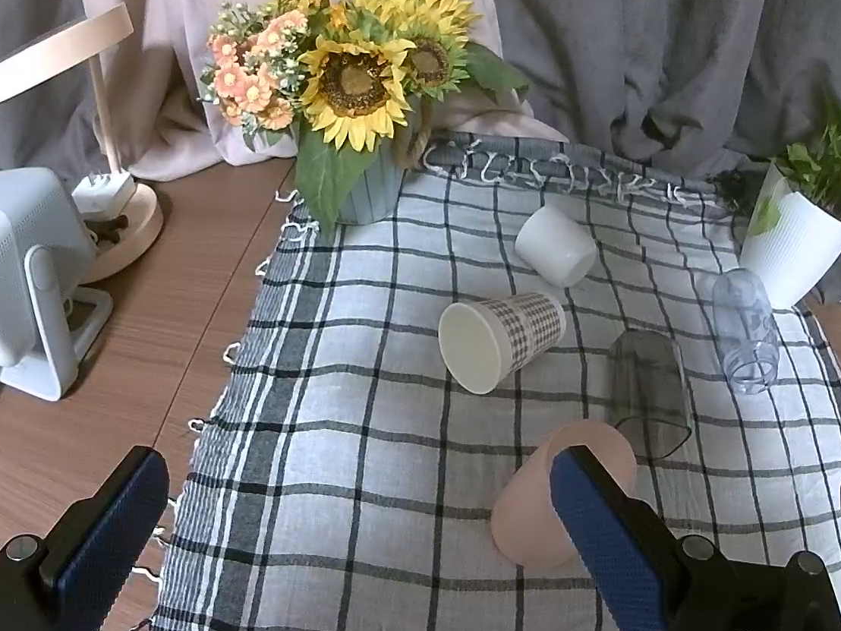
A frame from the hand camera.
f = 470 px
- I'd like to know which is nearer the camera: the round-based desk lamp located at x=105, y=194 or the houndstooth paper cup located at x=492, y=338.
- The houndstooth paper cup
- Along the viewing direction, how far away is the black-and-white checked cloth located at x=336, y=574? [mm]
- 281 mm
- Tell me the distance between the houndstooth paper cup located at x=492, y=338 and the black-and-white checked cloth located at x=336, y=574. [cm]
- 19.8 cm
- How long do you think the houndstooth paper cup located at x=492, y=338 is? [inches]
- 3.9 in
